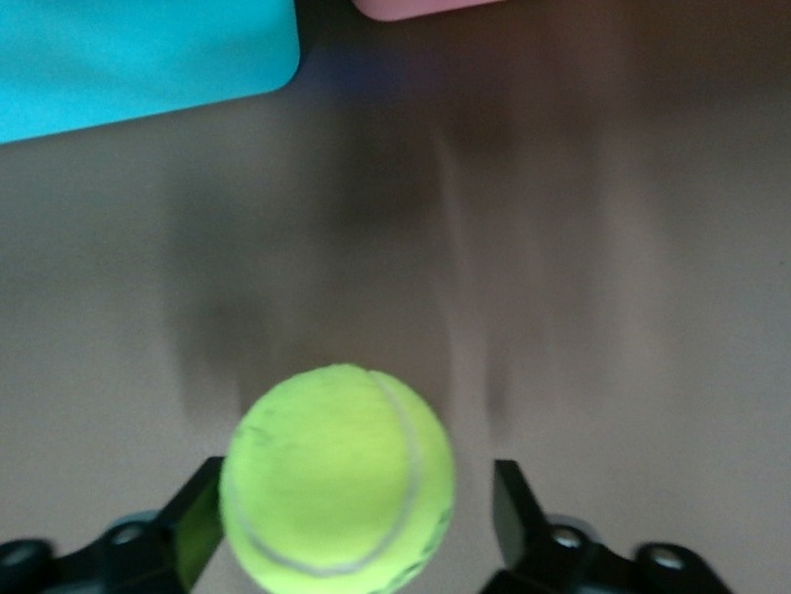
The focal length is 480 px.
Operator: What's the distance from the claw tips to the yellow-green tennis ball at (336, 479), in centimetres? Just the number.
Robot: 4.7
